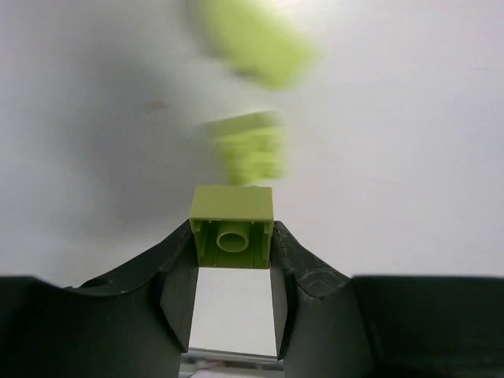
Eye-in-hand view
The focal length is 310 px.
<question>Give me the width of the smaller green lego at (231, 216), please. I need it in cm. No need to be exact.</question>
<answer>3 cm</answer>
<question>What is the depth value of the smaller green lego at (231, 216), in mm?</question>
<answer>123 mm</answer>
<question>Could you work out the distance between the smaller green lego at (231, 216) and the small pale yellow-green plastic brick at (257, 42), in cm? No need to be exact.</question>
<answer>8 cm</answer>
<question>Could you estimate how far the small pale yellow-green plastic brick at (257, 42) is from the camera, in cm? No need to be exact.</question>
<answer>13 cm</answer>
